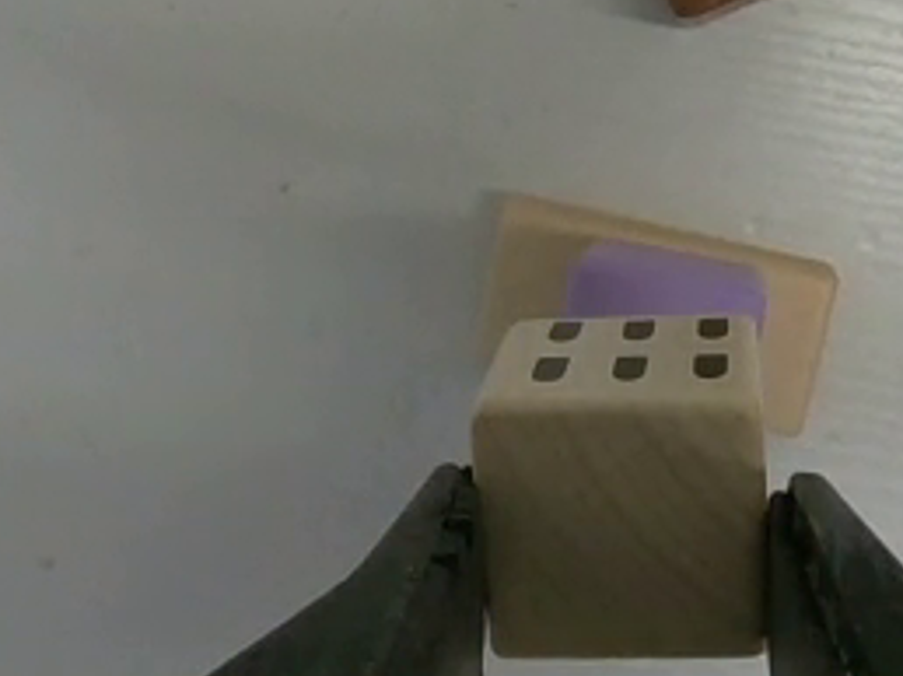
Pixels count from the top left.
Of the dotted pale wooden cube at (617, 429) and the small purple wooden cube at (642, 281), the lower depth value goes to the dotted pale wooden cube.
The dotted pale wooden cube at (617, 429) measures 1.2 in across.
